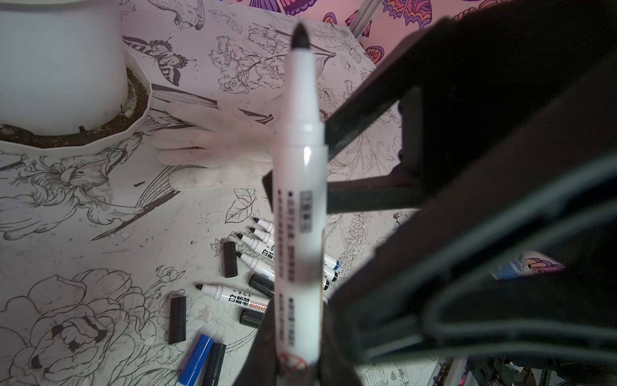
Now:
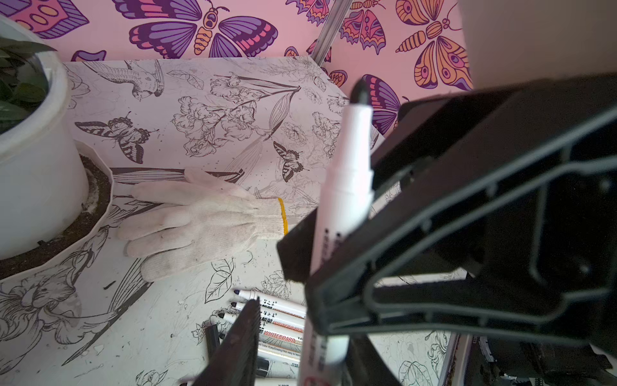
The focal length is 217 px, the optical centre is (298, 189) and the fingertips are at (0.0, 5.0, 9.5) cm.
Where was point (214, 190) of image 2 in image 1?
[243, 126]
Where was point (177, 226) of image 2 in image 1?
[206, 147]
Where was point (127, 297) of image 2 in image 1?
[154, 199]
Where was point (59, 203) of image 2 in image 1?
[102, 92]
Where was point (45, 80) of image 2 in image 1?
out of view
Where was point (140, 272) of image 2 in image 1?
[168, 180]
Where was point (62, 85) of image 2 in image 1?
out of view
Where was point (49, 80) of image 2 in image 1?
out of view
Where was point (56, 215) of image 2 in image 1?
[98, 103]
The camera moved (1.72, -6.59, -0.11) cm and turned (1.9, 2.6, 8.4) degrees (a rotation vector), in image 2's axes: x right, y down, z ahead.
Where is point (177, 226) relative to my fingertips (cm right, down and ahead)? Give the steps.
Match in image 1: (206, 147)
Lens distortion: small, but non-square pixels can throw off triangulation
Depth ≈ 27.6 cm
Right of the camera ≈ -15.4 cm
Down from the camera ≈ 4.4 cm
From the fingertips = (right, down, depth) - fingertips = (-15.4, 4.4, 27.6) - (0.0, 5.0, 9.5) = (-15.4, -0.6, 18.1) cm
Would closing now pinch that exact spot? no
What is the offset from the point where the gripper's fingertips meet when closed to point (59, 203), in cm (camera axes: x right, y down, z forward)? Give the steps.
Match in image 1: (102, 92)
Lens distortion: small, but non-square pixels can throw off triangulation
Depth ≈ 20.6 cm
Right of the camera = (x - centre x) * depth / focal length = (59 - 298) * 20.6 / 217 = -22.7 cm
Down from the camera = (y - centre y) * depth / focal length = (203 - 189) * 20.6 / 217 = 1.3 cm
From the fingertips = (right, down, depth) - fingertips = (-22.7, 1.3, 20.6) - (0.0, 5.0, 9.5) = (-22.7, -3.7, 11.1) cm
Would closing now pinch that exact spot? no
